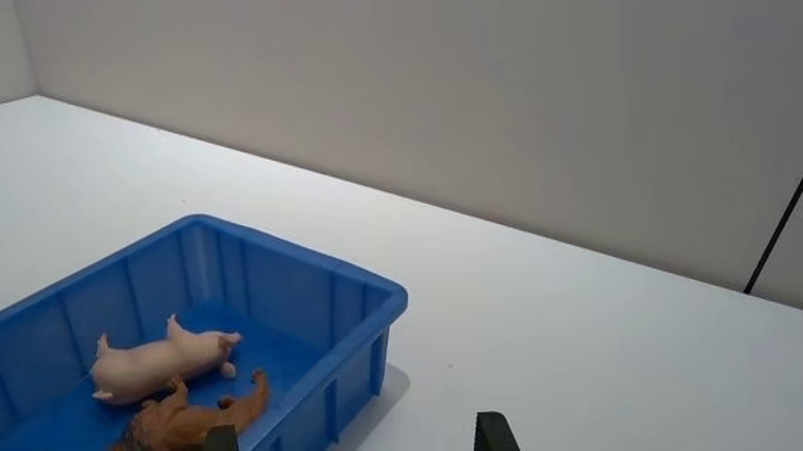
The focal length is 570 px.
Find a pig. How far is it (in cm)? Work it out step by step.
Position in the image: (128, 375)
Endpoints: (91, 374), (240, 336)
Span in pixels = sqrt((240 - 91)^2 + (374 - 336)^2) = 154 px
True span: about 9.1 cm
Distance = focal length * true span / span in pixels = 570 * 9.1 / 154 = 33.7 cm
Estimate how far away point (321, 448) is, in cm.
31.8
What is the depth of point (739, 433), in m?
0.341
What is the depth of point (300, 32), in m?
0.588
